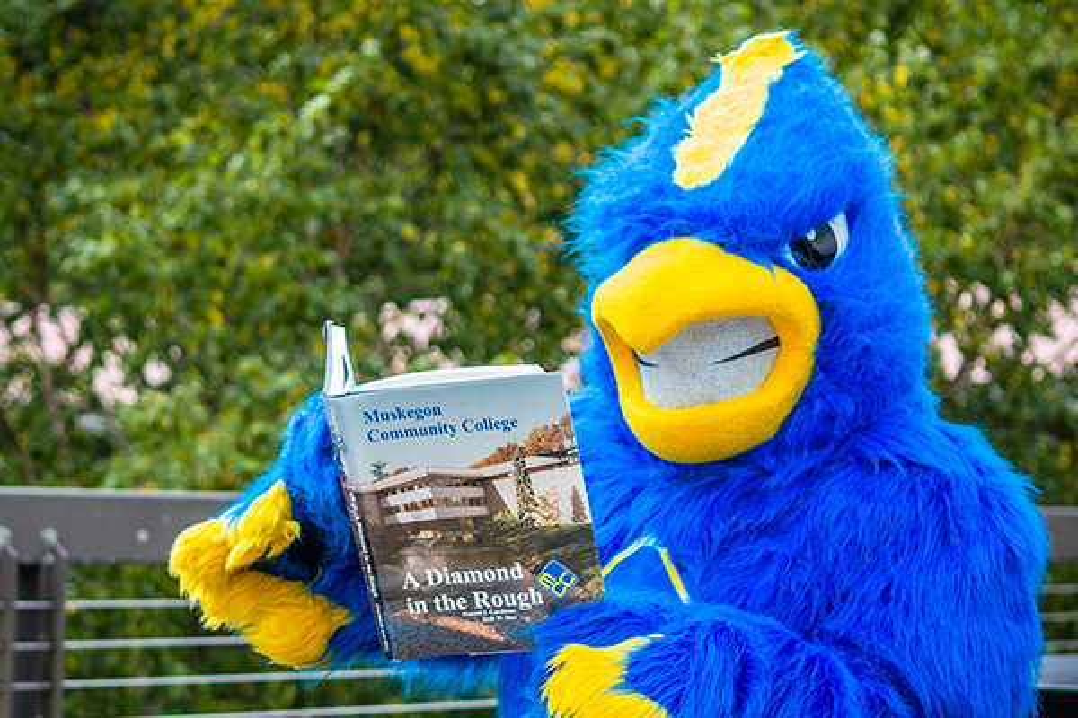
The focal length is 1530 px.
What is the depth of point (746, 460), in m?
1.689
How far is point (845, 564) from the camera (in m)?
1.591
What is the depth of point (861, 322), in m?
1.660
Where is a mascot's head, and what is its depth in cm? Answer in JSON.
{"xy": [750, 266], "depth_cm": 162.7}
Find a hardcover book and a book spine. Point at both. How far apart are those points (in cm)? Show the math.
Hardcover book: at (460, 503), depth ≈ 152.2 cm
Book spine: at (360, 534), depth ≈ 154.9 cm
Offset in the image plane ≈ 10.8 cm
Depth offset = 154.9 - 152.2 = 2.7 cm
Distance = √(offset in the image plane² + depth offset²) = √(10.8² + 2.7²) = 11.1 cm
